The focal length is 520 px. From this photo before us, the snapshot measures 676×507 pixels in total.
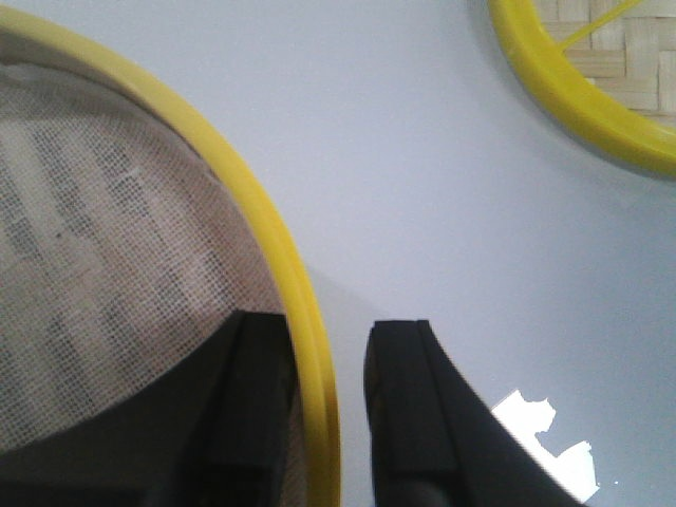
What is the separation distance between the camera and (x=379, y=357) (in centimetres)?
9.7

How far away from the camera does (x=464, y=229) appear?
0.837 feet

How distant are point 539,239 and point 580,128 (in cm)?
6.4

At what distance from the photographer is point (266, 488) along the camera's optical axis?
0.232 feet

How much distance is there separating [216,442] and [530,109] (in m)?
0.254

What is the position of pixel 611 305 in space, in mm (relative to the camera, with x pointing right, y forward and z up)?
(130, 249, -36)

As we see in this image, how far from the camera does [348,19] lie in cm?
28.5

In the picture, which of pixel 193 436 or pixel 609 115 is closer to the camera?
pixel 193 436

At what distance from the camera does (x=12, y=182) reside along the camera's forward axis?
15.9 centimetres

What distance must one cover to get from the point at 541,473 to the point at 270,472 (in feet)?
0.118

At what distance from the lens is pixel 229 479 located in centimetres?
7.1

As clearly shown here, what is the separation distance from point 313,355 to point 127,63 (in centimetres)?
9.2

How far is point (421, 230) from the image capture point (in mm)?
253

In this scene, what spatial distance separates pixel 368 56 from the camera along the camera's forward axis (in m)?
0.280

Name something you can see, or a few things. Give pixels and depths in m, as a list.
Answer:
- white liner (96, 263): 0.156 m

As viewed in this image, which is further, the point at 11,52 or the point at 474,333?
the point at 474,333

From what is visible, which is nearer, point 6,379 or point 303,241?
point 6,379

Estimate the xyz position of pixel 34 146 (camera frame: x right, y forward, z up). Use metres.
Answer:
(-0.093, 0.159, 0.026)
